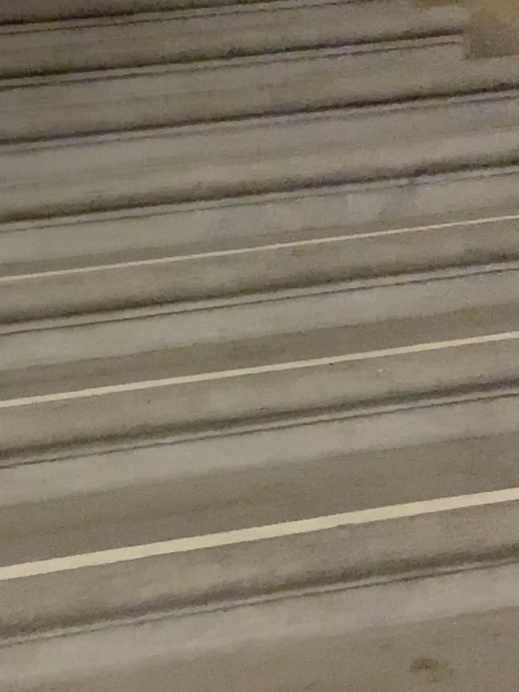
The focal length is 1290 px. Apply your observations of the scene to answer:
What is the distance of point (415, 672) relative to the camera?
5.21ft

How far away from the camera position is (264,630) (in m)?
1.66

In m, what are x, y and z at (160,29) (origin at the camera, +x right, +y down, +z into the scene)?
(-0.25, -0.79, 3.22)

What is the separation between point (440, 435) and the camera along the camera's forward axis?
199 centimetres

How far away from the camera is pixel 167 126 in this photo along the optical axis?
2.73 m

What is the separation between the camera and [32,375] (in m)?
2.04

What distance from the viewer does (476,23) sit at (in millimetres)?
3199

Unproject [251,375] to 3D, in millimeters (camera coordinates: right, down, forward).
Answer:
(-12, 45, 2004)

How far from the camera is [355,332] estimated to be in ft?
7.09

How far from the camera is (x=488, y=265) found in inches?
93.6

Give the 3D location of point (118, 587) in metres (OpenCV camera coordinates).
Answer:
(-0.18, 0.30, 1.61)

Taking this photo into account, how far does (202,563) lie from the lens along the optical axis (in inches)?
64.5
